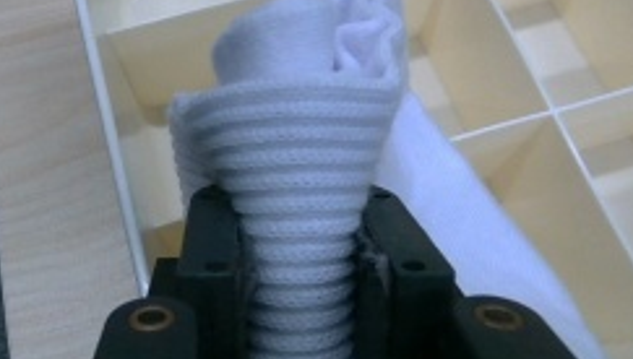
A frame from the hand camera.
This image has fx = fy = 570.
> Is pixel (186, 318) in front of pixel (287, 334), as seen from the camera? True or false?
true
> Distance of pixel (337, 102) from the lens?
86 mm
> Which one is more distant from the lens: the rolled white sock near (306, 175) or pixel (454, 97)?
pixel (454, 97)
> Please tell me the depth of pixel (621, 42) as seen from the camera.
212 mm
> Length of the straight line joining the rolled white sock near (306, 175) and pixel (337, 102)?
12 mm
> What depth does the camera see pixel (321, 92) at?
84 mm
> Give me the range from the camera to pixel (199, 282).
73 mm
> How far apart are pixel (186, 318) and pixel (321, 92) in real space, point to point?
38 mm
